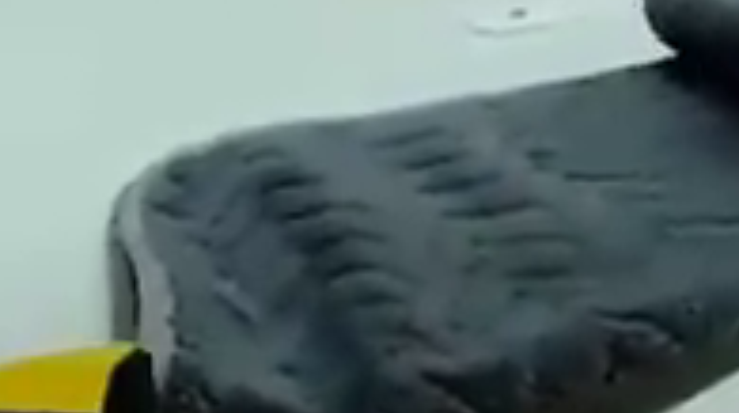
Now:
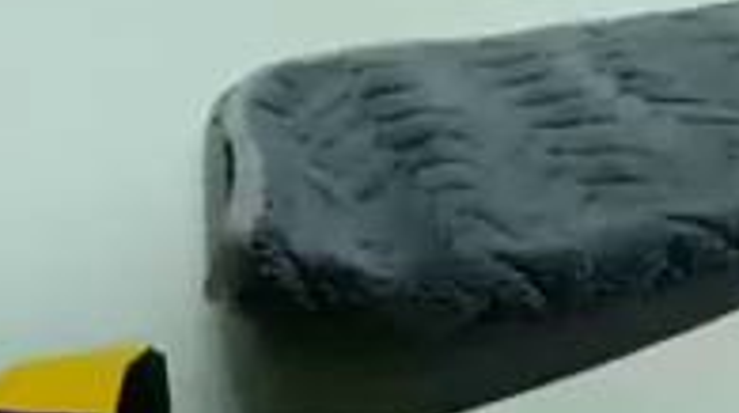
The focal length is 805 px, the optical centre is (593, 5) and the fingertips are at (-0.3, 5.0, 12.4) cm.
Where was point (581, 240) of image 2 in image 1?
[515, 350]
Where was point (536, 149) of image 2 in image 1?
[455, 243]
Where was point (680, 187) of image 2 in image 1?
[613, 277]
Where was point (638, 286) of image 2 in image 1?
[582, 392]
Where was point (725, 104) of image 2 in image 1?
[656, 176]
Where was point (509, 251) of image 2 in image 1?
[440, 371]
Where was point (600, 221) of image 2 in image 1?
[535, 327]
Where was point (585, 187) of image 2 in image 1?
[511, 283]
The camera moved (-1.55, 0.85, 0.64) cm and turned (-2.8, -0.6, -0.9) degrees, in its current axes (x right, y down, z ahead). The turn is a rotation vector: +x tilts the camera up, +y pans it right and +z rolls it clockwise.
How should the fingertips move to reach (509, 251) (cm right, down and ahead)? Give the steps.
Same point in image 1: (440, 371)
Lens distortion: too large to triangulate
Depth: about 17.0 cm
Right of the camera: about -1.8 cm
Down from the camera: about 5.4 cm
From the fingertips = (right, down, depth) - fingertips = (-1.8, 5.4, 17.0) - (-0.3, 5.0, 12.4) = (-1.5, 0.4, 4.6) cm
Would closing now pinch that exact spot? no
